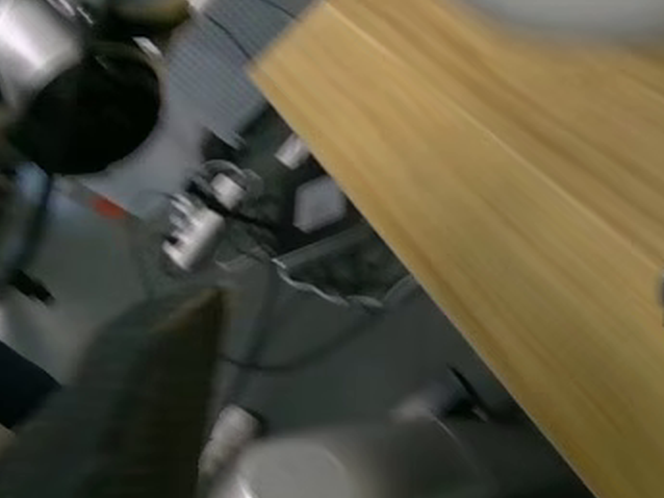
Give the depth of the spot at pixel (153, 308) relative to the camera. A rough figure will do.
It's 4 inches away.
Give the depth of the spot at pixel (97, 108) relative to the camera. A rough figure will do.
It's 13 inches away.
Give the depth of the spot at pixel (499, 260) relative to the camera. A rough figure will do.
It's 16 inches away.
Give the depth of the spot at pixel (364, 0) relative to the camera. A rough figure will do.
It's 26 inches away.
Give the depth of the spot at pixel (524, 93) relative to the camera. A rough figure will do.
It's 19 inches away.
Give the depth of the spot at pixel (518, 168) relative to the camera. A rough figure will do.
It's 17 inches away.
